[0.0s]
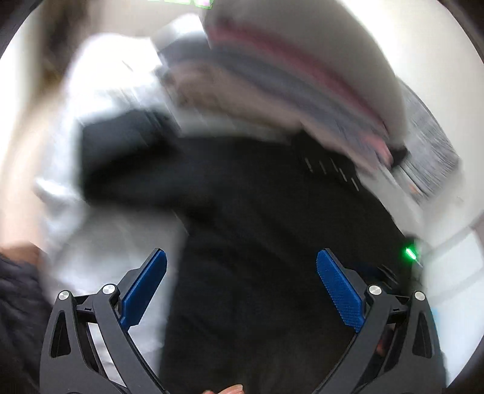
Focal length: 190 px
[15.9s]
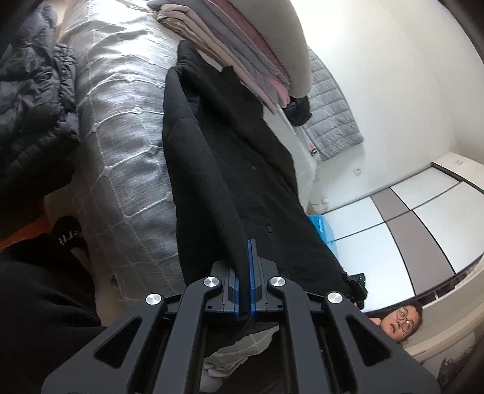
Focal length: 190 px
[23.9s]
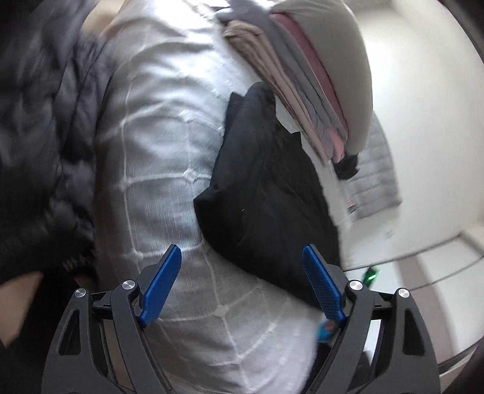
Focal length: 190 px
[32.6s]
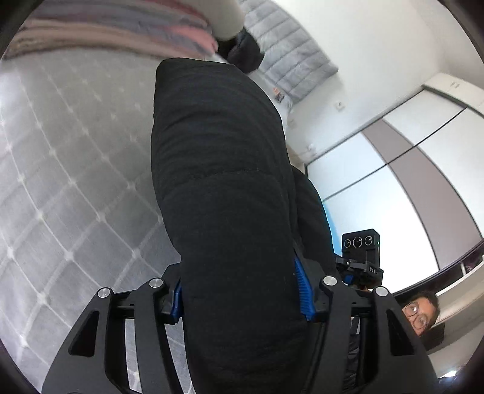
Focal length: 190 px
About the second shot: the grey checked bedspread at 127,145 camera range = 21.3 centimeters.
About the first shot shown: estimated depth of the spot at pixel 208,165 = 29.5 centimeters.
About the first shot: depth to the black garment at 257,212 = 28.9 centimeters.
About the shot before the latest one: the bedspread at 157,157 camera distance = 16.4 centimeters.
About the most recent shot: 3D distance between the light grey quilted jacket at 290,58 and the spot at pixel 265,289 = 192.7 centimeters.
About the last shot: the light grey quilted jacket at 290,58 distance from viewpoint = 135.5 centimeters.
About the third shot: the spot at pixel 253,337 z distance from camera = 18.0 centimeters.
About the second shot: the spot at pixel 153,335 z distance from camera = 4.7 centimeters.
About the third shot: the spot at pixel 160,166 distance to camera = 16.5 centimeters.
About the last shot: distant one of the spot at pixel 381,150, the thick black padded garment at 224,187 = The spot at pixel 381,150.
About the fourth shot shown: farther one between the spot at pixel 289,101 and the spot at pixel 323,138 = The spot at pixel 323,138.
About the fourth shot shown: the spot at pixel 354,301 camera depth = 6.4 centimeters.
